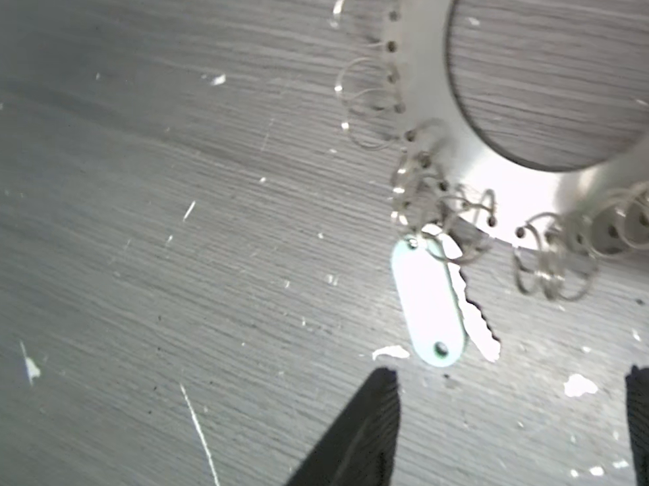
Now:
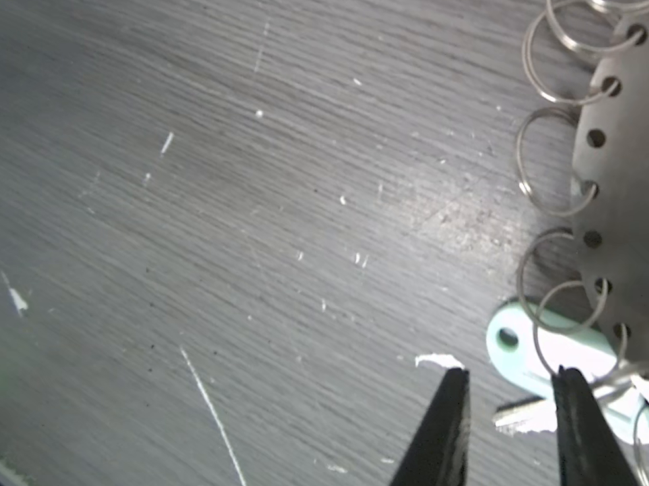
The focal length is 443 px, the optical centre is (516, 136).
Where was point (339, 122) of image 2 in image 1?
[320, 179]
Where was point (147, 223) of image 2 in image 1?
[165, 277]
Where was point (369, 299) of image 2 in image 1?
[339, 310]
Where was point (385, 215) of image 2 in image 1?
[351, 242]
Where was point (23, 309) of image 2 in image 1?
[35, 376]
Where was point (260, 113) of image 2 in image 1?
[263, 179]
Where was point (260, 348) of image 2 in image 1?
[250, 370]
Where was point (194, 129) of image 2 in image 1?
[211, 197]
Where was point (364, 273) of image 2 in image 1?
[335, 290]
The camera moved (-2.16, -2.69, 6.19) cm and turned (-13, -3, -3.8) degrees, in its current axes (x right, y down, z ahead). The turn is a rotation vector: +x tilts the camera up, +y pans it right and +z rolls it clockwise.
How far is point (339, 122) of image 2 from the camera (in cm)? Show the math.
In image 1: (320, 179)
Lens distortion: small
With the camera's turn undone = (320, 179) rotated by (13, 3, 3.8) degrees = (347, 66)
Shift in y = 66 - 122 = -56 px
Pixels from centre = 66 - 136 = -70 px
Depth = (focal length · move down - pixels from centre · move ahead) / shift = (443 · (-2.69) - (-70) · 6.19) / (-56) = (-1191.67 - (-433.3)) / (-56) = -758.37 / (-56) = 13.5 cm
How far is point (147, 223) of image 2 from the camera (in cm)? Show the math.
In image 1: (165, 277)
Lens distortion: small, but non-square pixels can throw off triangulation
Depth ≈ 15.8 cm
